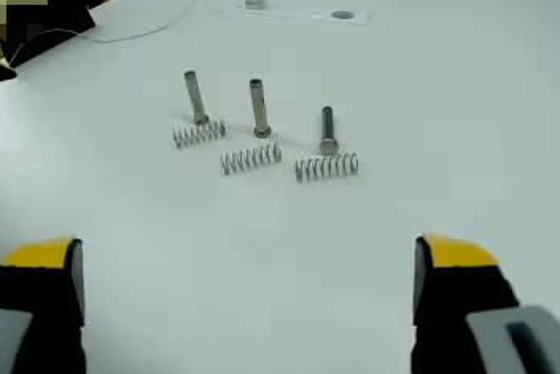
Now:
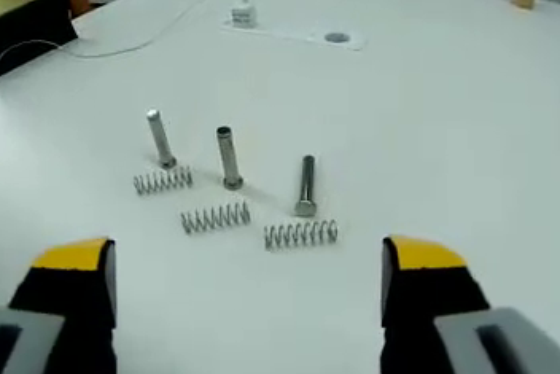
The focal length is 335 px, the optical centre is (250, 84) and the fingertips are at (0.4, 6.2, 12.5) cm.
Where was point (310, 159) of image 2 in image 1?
[328, 109]
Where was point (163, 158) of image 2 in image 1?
[197, 115]
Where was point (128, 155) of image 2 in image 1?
[162, 116]
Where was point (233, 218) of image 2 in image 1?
[266, 157]
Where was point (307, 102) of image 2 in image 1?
[321, 67]
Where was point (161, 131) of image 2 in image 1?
[196, 89]
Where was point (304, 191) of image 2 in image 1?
[326, 133]
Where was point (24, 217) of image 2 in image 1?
[55, 179]
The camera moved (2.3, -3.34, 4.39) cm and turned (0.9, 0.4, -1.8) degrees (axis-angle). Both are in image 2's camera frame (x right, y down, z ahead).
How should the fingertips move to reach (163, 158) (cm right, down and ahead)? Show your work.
Same point in image 1: (197, 115)
Lens distortion: too large to triangulate
Depth by eye ≈ 29.8 cm
Right of the camera ≈ -8.1 cm
Down from the camera ≈ 6.8 cm
From the fingertips = (right, down, depth) - fingertips = (-8.1, 6.8, 29.8) - (0.4, 6.2, 12.5) = (-8.5, 0.6, 17.3) cm
Would closing now pinch that exact spot? no
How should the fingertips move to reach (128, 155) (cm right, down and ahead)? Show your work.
Same point in image 1: (162, 116)
Lens distortion: too large to triangulate
Depth by eye ≈ 32.3 cm
Right of the camera ≈ -12.6 cm
Down from the camera ≈ 7.2 cm
From the fingertips = (right, down, depth) - fingertips = (-12.6, 7.2, 32.3) - (0.4, 6.2, 12.5) = (-13.0, 1.0, 19.8) cm
Would closing now pinch that exact spot? no
